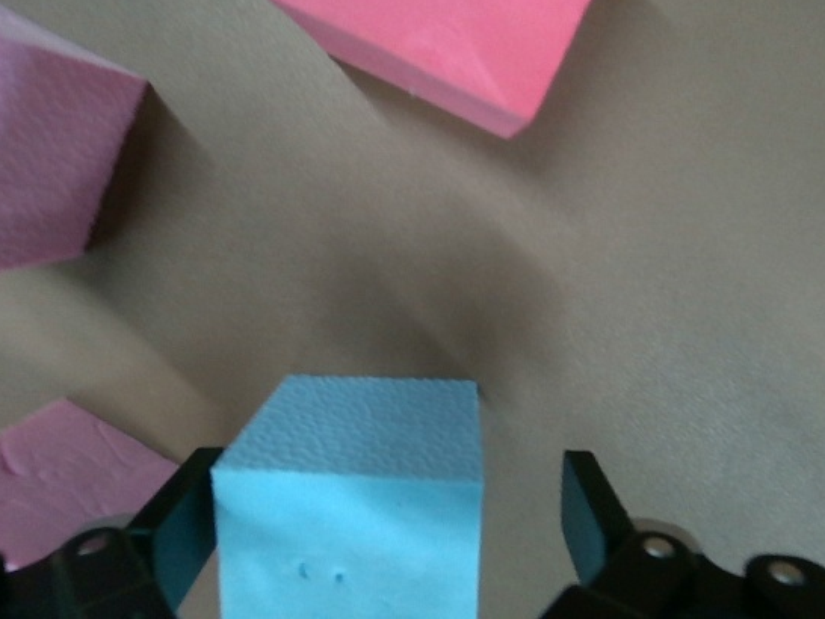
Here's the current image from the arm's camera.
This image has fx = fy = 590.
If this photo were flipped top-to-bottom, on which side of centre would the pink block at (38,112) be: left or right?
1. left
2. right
1. left
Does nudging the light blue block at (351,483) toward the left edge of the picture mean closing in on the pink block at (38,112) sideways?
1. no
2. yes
2. yes
